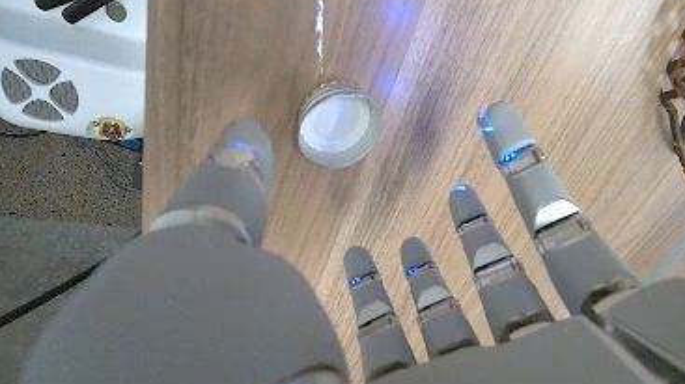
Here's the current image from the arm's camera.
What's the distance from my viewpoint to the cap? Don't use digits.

Two hundred three millimetres

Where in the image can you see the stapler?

Stapler not found

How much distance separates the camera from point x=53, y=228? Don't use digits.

One thousand one hundred eighty-two millimetres

